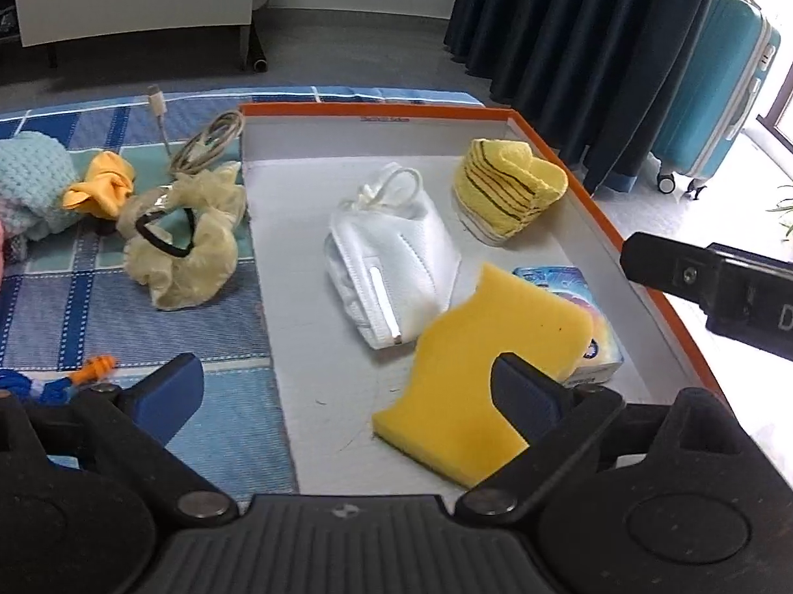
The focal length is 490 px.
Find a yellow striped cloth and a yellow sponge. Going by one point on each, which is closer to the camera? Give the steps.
Yellow striped cloth: pixel (507, 189), depth ≈ 28.7 cm
Yellow sponge: pixel (481, 357), depth ≈ 20.4 cm
Comparison: 20.4 < 28.7
Closer to the camera: yellow sponge
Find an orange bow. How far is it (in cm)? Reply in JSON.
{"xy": [103, 189], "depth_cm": 24.1}
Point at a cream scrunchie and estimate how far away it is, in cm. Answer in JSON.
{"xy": [190, 246], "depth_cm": 24.4}
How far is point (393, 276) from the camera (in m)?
0.239
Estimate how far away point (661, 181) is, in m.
1.169
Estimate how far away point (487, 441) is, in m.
0.189
